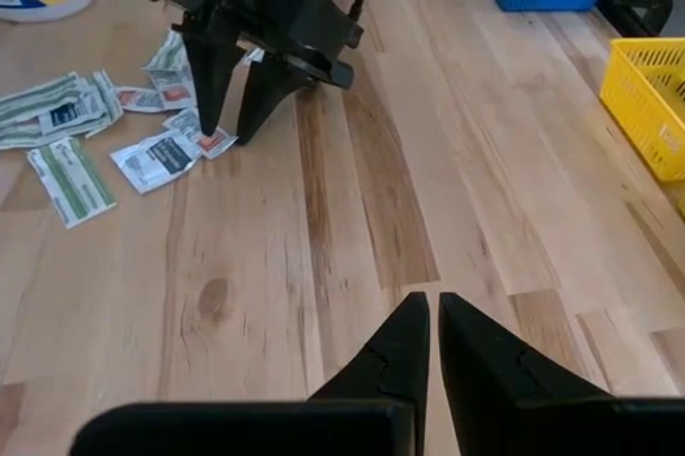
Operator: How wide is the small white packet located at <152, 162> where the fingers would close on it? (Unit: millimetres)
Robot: 56 mm
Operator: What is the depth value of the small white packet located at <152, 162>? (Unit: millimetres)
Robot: 330 mm
